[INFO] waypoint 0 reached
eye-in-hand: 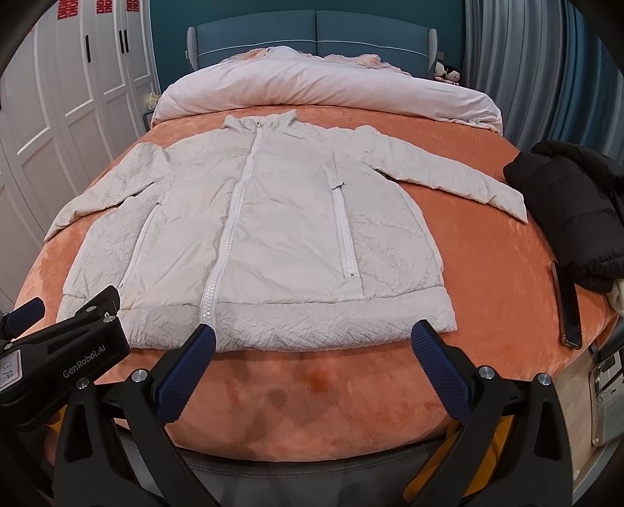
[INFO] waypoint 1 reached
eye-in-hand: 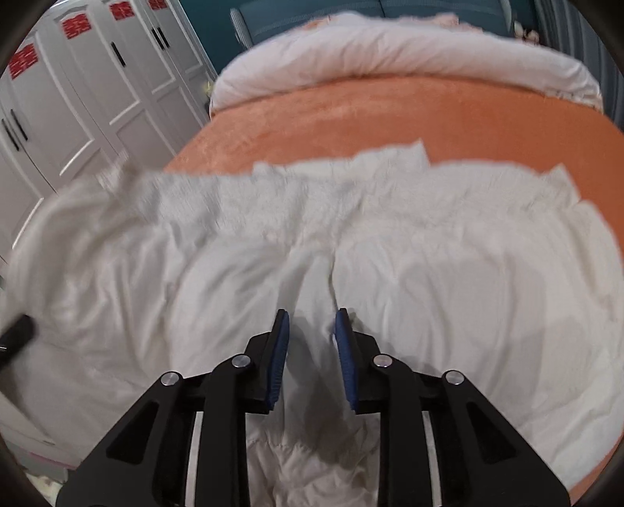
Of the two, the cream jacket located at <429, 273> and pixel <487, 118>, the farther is pixel <487, 118>.
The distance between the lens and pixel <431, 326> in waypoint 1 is 10.8 centimeters.
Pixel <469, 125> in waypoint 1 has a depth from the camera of 32.0 centimeters.
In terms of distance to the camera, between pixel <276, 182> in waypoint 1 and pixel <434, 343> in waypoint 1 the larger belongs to pixel <276, 182> in waypoint 1.
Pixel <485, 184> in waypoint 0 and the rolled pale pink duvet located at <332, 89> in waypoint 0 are 69.8 centimeters apart.
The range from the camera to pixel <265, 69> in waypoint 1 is 67.6 centimeters.
